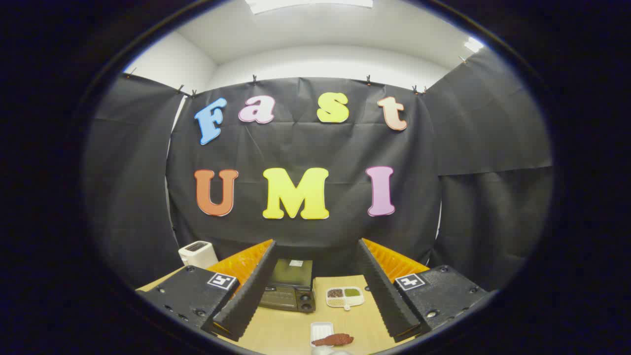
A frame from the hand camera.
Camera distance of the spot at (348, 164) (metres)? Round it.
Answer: About 0.83 metres.
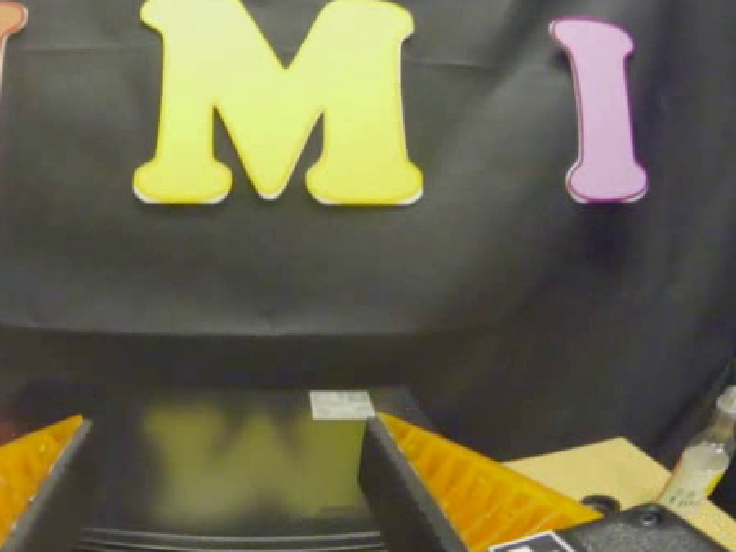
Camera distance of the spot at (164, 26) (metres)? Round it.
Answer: About 0.52 metres.
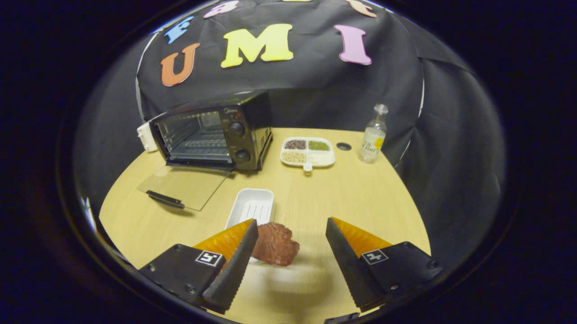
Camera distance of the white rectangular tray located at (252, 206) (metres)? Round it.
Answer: About 0.26 metres.
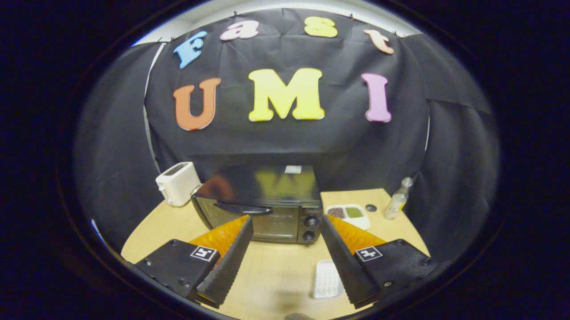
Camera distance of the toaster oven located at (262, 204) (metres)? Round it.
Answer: About 0.29 metres.
